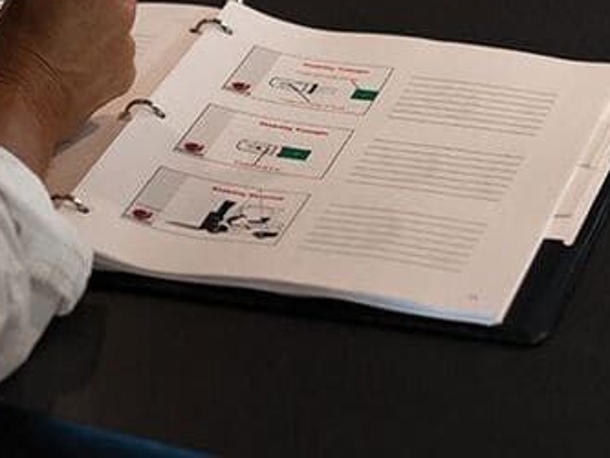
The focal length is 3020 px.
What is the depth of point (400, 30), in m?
1.688
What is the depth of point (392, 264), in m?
1.465
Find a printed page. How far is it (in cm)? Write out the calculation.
Location: (347, 163)
Opposite edges: (83, 185), (583, 152)
Size in pixels = sqrt((583 - 83)**2 + (185 - 152)**2) = 501 px
Actual size ~ 25.7 cm
Distance from the camera = focal length * actual size / size in pixels = 3020 * 25.7 / 501 = 154.9 cm
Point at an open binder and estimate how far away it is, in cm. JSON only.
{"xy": [511, 327], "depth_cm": 142.4}
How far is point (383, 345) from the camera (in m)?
1.427
